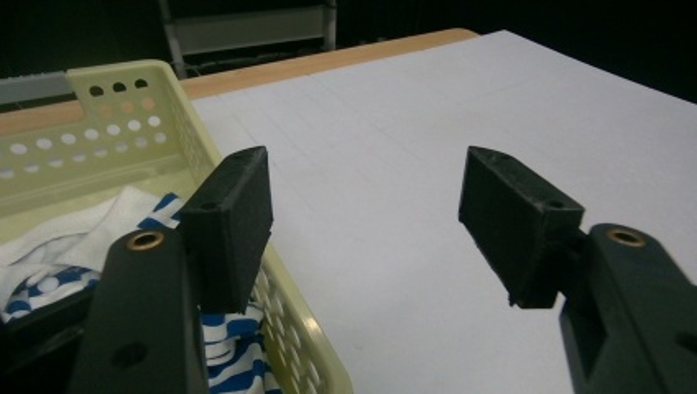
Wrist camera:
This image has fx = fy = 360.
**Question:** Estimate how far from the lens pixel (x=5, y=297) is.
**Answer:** Looks like 18.4 cm.

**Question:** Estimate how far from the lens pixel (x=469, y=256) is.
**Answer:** Looks like 25.6 cm.

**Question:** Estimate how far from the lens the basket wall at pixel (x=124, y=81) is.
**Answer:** Looks like 26.9 cm.

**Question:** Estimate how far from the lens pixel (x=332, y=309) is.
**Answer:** Looks like 22.0 cm.

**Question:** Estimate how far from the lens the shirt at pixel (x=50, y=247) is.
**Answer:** Looks like 22.0 cm.

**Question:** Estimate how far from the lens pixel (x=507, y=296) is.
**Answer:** Looks like 23.4 cm.

